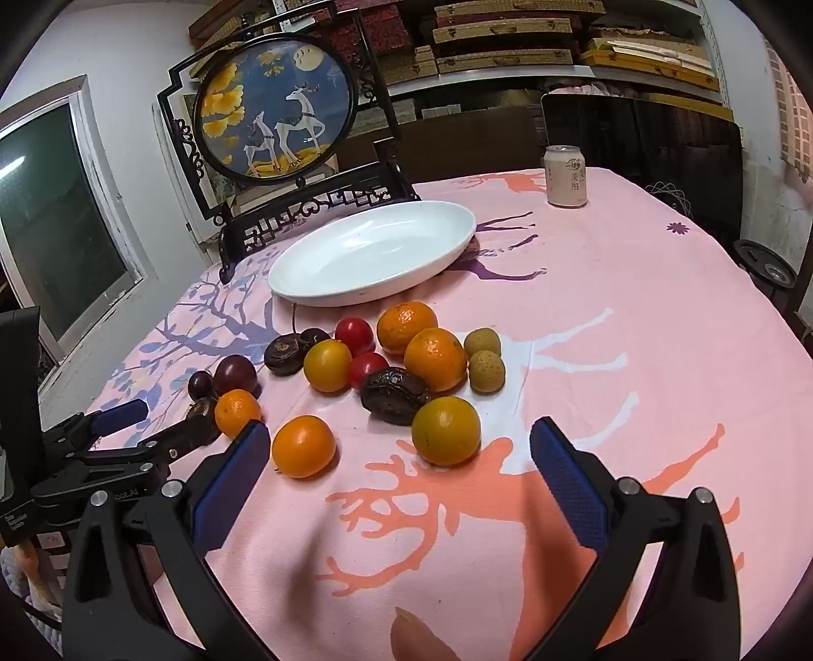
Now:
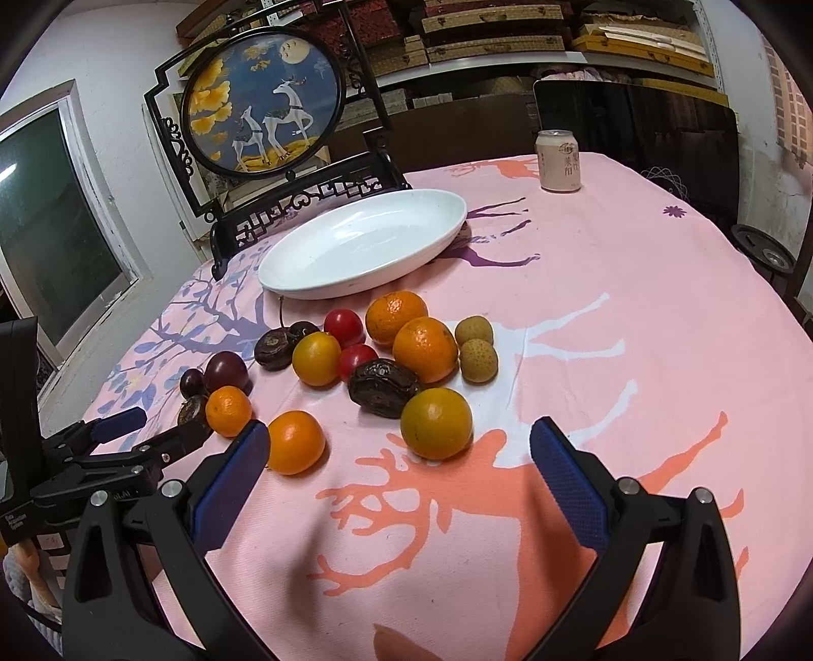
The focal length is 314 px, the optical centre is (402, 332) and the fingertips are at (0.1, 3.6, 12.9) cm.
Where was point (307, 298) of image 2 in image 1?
[318, 305]
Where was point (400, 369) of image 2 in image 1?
[411, 377]
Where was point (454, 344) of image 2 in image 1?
[463, 355]
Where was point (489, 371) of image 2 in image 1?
[496, 381]
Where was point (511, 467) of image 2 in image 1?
[517, 474]
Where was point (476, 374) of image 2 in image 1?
[484, 385]
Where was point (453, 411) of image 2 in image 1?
[463, 419]
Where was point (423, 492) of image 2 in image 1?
[431, 497]
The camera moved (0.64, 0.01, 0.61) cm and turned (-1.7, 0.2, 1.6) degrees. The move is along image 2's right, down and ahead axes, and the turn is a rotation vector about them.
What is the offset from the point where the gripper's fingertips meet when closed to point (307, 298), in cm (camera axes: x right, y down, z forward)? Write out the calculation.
In image 1: (318, 305)
Lens distortion: small
Corrected for the turn = (318, 305) rotated by (1.7, -0.2, -1.6) degrees = (316, 298)
Shift in x = 316 - 307 = 9 px, too small to triangulate
Depth ≈ 28.0 cm
Right of the camera ≈ -8.8 cm
Down from the camera ≈ -3.1 cm
From the fingertips = (right, down, depth) - fingertips = (-8.8, -3.1, 28.0) - (0.1, 3.6, 12.9) = (-8.9, -6.7, 15.1) cm
If I closed now, would that point be between the fingertips? no
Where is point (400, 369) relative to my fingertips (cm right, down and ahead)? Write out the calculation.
In image 1: (411, 377)
Lens distortion: small
Corrected for the turn = (411, 377) rotated by (1.7, -0.2, -1.6) degrees = (411, 367)
Shift in x = 411 - 400 = 11 px
Pixels from centre = 411 - 402 = 9 px
Depth = (focal length × move right - pixels from centre × move ahead) / shift = (314 × 0.64 - 9 × 0.61) / 11 = (200.96 - 5.49) / 11 = 195.47 / 11 = 17.8 cm
Right of the camera = (x - centre x) × depth / focal length = (400 - 402) × 17.8 / 314 = -0.1 cm
Down from the camera = (y - centre y) × depth / focal length = (369 - 332) × 17.8 / 314 = 2.1 cm
From the fingertips = (right, down, depth) - fingertips = (-0.1, 2.1, 17.8) - (0.1, 3.6, 12.9) = (-0.2, -1.5, 4.9) cm
If I closed now, would that point be between the fingertips? no
